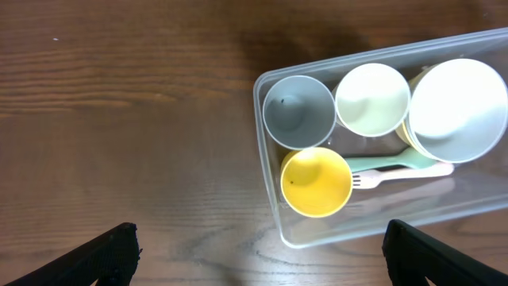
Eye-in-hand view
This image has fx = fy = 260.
What about the container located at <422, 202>, within 20 cm of the jaw tips?
1: No 2: Yes
1

Is the white fork located at <367, 179> positioned to the left or right of the gripper in this frame?
1: right 2: left
1

Is the target, the green spoon, left or right of where the fingers are?
1: left 2: right
2

Quick check: fingertips to the white fork located at <367, 179>, along the approach axis, how far?
1: 23.2 cm 2: 14.2 cm 3: 8.7 cm 4: 5.3 cm
1

Tell me the along-axis distance from the gripper's tips to the green spoon.
1: 5.6 cm 2: 11.6 cm 3: 50.3 cm 4: 24.2 cm
4

